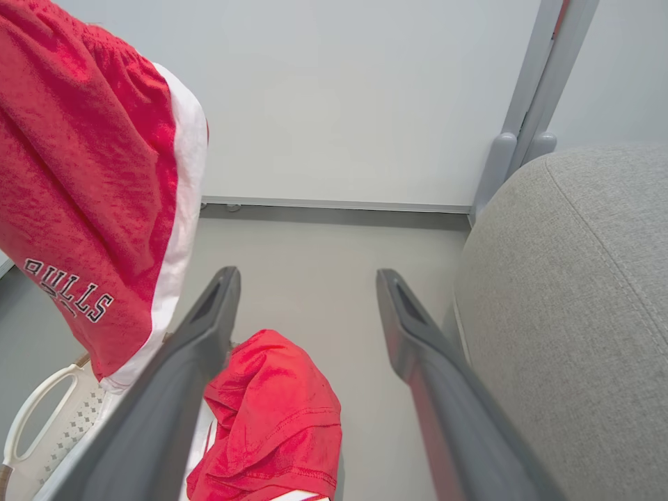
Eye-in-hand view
Does the camera see the point at (x=248, y=138) at a greater distance than the point at (x=147, y=209)? Answer yes or no.
Answer: Yes.
What distance is the point at (x=334, y=86) from the camera at?
Answer: 59.7 cm.
what is distance of the point at (x=375, y=465) to the camera
Answer: 45.5 cm.
Tell me the distance from the camera to the point at (x=439, y=200).
Answer: 73.9 cm.
I'd like to know which is nearer the camera: the point at (x=348, y=252) or the point at (x=513, y=376).
Answer: The point at (x=513, y=376).
